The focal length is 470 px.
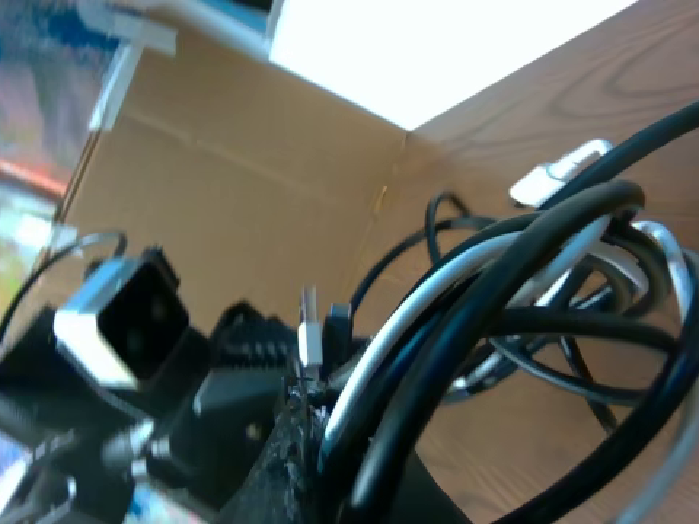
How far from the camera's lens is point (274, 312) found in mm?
1011

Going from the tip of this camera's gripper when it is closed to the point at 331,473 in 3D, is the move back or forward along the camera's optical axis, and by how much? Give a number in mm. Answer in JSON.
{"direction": "back", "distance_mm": 30}

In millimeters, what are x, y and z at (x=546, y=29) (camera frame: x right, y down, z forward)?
(252, -297, 607)

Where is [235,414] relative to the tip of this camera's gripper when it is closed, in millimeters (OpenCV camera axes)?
(-43, 28, 97)

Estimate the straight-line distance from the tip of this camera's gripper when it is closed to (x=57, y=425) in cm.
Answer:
20.5

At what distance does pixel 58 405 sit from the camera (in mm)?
232

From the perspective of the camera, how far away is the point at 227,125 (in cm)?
97.5

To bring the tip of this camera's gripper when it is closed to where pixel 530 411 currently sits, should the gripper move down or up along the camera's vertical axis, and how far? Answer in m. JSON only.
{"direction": "down", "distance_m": 0.099}

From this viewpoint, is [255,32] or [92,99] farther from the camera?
[255,32]

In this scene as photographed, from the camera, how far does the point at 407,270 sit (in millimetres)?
790

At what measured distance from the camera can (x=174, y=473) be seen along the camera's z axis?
0.629 ft

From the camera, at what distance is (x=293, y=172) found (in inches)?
40.01

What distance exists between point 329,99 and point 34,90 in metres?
0.586

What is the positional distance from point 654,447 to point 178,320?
31.4cm

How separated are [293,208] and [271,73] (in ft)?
0.957

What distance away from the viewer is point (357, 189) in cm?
105.8

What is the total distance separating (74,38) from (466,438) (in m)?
0.990

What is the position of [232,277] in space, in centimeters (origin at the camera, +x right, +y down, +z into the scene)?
(-24.7, 3.2, 98.7)

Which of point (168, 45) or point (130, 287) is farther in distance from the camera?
point (168, 45)

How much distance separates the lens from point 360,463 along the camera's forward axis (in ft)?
0.219

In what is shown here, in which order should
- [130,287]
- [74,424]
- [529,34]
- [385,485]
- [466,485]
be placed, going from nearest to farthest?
[385,485] → [130,287] → [74,424] → [466,485] → [529,34]

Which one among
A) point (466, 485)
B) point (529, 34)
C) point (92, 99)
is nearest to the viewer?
point (466, 485)

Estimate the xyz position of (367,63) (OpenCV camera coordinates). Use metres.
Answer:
(0.033, -0.368, 0.871)

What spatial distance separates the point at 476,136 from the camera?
744mm

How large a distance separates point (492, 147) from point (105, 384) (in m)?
0.616

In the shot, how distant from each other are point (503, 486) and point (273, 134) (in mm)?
805

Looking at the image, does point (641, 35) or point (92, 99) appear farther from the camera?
point (92, 99)
